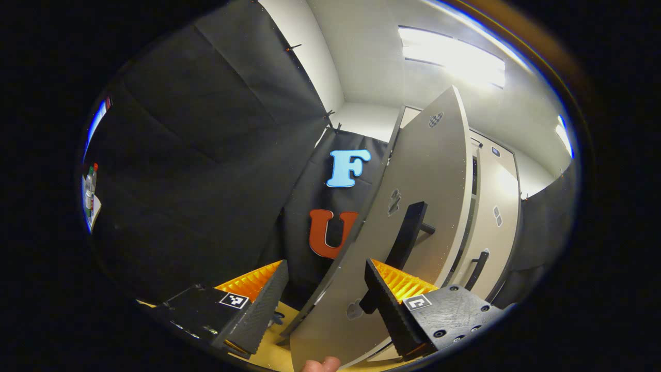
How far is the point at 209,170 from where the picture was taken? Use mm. Close to 537mm.
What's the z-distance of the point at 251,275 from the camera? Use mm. Roughly 96mm.
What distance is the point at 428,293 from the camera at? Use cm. 6.2cm.
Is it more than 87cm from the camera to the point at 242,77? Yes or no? No.
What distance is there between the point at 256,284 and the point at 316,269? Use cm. Around 82.8cm.
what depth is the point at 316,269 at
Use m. About 0.796m.
